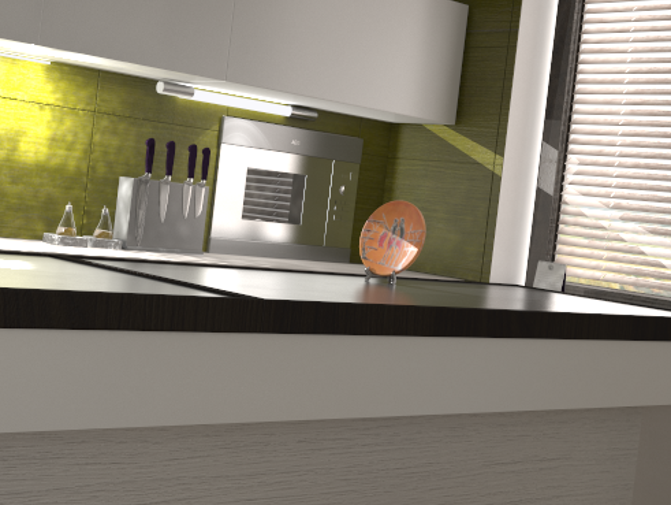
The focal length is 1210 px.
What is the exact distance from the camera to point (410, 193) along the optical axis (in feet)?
14.9

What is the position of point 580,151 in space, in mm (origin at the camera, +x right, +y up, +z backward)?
(846, 352, -4254)

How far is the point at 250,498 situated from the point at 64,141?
1802 mm

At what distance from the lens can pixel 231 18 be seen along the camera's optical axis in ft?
12.0

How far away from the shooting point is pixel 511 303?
261cm

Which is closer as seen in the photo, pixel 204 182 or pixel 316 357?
pixel 316 357

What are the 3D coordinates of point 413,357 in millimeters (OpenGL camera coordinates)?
(136, -185, -2158)

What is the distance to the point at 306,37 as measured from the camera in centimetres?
386

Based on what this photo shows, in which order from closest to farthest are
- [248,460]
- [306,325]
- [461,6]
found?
[306,325]
[248,460]
[461,6]

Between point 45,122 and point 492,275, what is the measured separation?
5.36ft

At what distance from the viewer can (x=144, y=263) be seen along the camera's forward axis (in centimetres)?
249

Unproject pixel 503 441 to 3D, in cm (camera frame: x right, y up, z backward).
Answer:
(37, -41, -269)

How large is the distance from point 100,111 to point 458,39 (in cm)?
136

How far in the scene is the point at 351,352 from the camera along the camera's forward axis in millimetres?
2052

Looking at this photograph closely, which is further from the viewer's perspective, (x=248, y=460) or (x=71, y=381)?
(x=248, y=460)

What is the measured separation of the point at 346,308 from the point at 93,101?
196cm

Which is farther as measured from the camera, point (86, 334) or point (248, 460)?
point (248, 460)

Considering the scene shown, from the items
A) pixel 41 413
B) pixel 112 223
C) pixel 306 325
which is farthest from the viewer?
pixel 112 223

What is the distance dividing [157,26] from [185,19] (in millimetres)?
100

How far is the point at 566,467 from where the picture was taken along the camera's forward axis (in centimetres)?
286

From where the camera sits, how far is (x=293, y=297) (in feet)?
6.77

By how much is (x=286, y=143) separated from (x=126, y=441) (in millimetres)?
2379

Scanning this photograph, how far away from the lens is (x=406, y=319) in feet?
6.98
